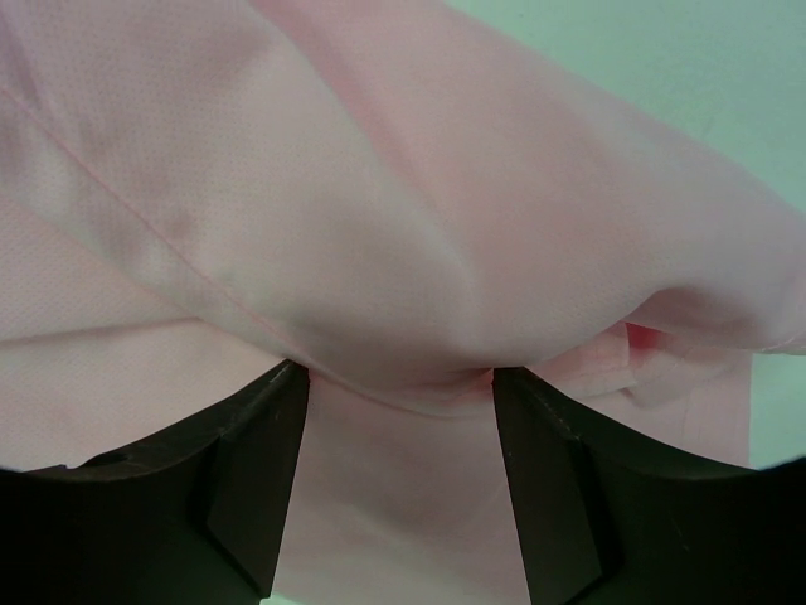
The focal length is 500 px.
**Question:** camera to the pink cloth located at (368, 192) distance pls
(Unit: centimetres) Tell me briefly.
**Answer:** Close to 11.6 centimeters.

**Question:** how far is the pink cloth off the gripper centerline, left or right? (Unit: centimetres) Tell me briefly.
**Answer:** 0.7 centimeters left, approximately.

